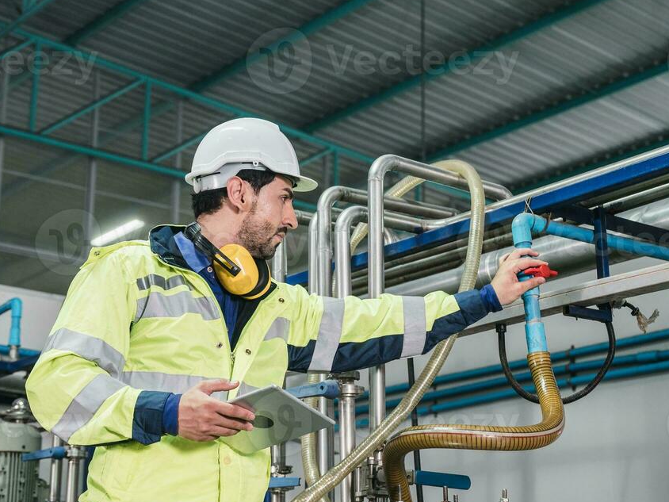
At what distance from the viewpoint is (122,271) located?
2367 millimetres

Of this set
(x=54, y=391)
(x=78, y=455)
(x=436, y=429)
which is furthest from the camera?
(x=78, y=455)

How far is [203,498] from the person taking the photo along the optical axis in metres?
2.27

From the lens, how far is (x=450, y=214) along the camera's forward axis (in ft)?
15.6

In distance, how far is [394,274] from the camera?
191 inches

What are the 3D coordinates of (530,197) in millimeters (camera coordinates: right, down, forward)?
(706, -194, 3701)

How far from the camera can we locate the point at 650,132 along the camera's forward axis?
36.6 feet

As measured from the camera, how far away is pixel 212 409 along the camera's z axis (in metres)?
2.07

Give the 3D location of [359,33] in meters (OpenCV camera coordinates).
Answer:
(0.23, -2.04, 9.70)

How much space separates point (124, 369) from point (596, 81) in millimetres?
8658

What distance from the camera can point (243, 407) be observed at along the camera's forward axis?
2089mm

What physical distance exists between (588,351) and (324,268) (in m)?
2.42

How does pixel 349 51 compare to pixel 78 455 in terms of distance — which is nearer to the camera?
pixel 78 455

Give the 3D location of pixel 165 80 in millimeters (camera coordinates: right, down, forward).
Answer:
(-1759, -1770, 10702)

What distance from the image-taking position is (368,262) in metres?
4.10

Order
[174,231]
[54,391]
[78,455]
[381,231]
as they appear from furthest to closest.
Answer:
1. [78,455]
2. [381,231]
3. [174,231]
4. [54,391]

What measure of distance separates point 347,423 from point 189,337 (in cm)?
148

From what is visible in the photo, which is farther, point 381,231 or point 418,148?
point 418,148

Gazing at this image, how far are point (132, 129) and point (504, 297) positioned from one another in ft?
29.2

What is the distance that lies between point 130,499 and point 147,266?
540 millimetres

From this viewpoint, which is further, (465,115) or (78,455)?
(465,115)

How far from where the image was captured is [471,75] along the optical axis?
1023 cm

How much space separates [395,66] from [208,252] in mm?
8026
